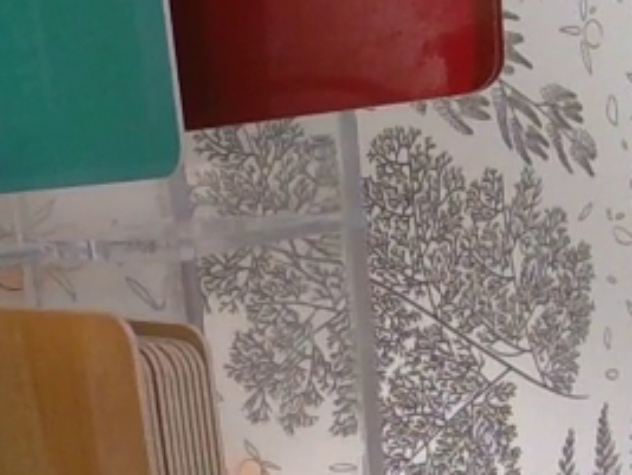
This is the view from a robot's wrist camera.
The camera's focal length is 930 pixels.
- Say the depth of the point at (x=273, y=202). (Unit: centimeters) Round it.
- roughly 22 centimeters
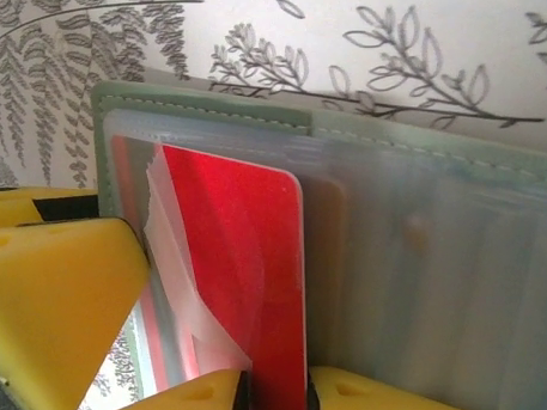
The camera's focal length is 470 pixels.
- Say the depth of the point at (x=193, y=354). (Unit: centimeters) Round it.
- roughly 10 centimeters
